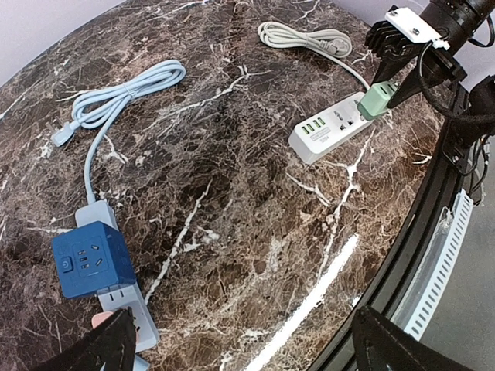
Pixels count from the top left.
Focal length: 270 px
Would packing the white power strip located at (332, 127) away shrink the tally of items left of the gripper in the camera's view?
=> no
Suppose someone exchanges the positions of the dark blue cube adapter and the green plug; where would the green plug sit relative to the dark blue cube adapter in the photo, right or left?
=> left
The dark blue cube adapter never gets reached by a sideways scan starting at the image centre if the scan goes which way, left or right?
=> right
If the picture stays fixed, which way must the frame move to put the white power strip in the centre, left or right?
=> right
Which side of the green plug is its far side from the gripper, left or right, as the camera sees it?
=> right
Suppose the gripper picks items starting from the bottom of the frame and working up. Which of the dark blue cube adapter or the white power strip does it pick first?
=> the dark blue cube adapter
